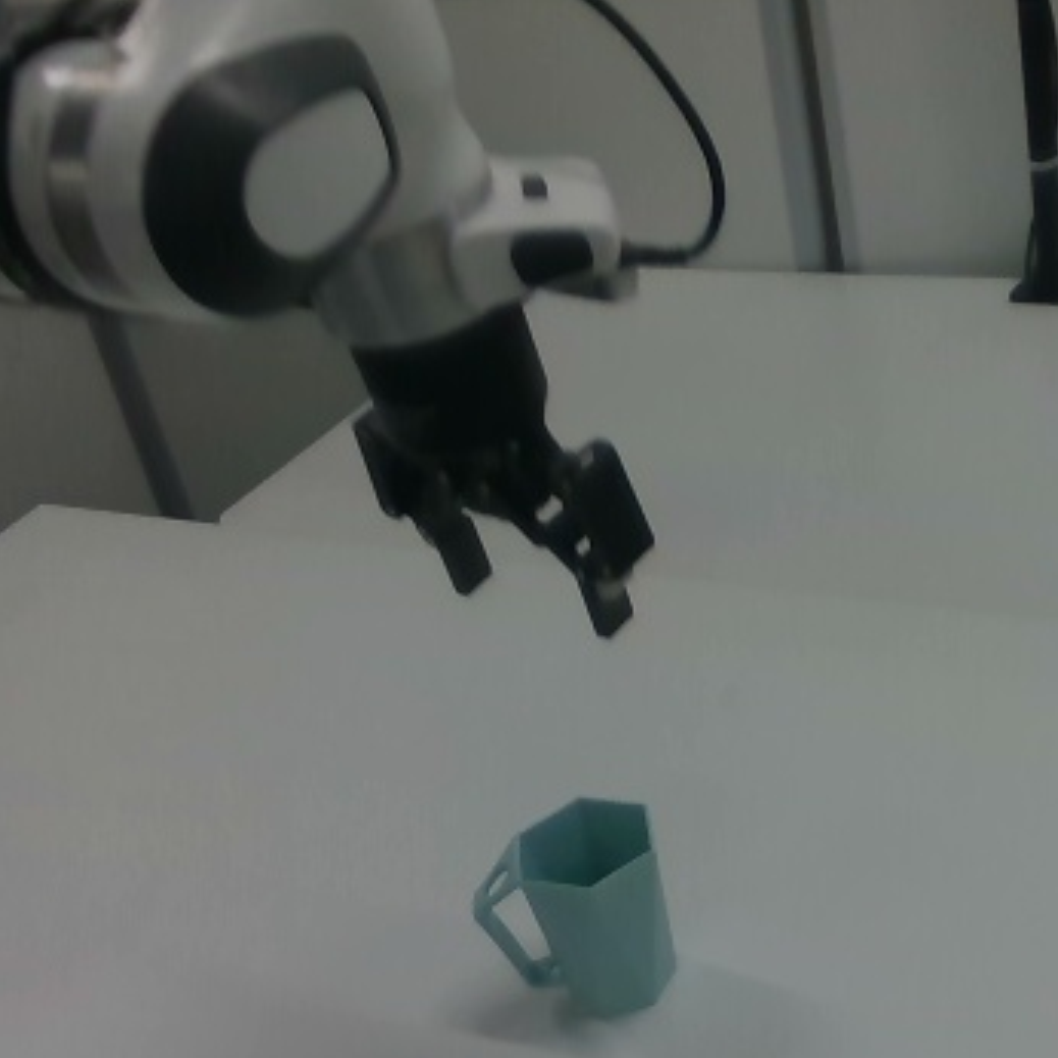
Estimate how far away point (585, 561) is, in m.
0.825
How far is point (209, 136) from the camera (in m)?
0.613
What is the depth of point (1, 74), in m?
0.652
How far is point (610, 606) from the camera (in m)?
0.845
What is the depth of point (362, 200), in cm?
66.2
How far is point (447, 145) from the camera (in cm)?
71.9
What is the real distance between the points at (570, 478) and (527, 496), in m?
0.040
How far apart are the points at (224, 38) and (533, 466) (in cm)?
22.8
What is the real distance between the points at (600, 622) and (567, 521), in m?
0.052
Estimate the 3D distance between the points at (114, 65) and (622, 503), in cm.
27.0
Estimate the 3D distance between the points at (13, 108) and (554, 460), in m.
0.251
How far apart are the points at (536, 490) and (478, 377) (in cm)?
6.3
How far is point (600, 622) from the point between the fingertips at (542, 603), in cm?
5.2
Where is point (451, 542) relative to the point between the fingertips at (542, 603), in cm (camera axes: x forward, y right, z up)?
0.1, -4.4, 2.9
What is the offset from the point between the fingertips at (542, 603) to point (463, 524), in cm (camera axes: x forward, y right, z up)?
0.4, -3.9, 3.9
